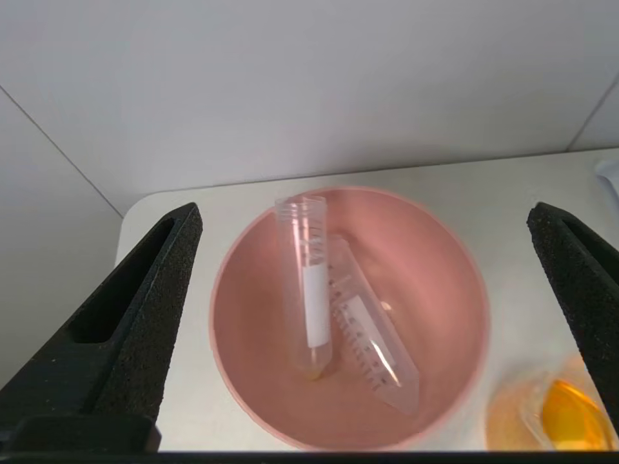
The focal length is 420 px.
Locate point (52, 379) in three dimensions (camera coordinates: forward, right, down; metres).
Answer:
(0.069, -0.041, 0.024)

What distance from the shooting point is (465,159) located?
0.35 metres

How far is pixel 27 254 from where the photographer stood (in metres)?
0.41

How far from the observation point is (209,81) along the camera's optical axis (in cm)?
26.0

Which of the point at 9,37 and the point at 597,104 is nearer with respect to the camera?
the point at 9,37

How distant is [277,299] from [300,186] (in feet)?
0.36

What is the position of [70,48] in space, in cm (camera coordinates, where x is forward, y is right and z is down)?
(23.3, -13.1, -10.1)

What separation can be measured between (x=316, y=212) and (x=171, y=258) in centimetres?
17.0

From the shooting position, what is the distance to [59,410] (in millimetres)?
64

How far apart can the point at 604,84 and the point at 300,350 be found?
0.28 m

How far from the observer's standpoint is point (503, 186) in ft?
1.10

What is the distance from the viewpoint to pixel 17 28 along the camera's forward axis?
22.1 cm

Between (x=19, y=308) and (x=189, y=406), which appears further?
(x=19, y=308)

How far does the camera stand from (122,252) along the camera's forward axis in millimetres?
333

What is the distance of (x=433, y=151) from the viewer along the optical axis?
1.108ft

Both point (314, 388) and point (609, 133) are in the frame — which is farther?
point (609, 133)

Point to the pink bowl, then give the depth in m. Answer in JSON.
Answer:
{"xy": [439, 289], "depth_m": 0.256}

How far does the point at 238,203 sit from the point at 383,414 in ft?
0.64
